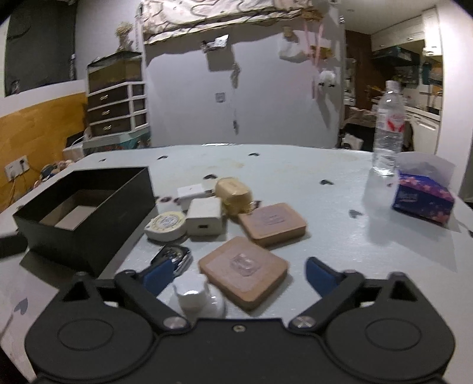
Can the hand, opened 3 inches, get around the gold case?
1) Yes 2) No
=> 1)
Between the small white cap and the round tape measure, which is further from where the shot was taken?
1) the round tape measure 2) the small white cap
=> 1)
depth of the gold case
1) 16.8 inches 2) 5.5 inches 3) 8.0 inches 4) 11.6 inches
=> 4)
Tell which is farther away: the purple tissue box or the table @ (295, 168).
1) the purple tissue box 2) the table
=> 2)
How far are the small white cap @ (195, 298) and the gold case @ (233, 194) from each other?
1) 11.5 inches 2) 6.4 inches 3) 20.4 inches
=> 2)
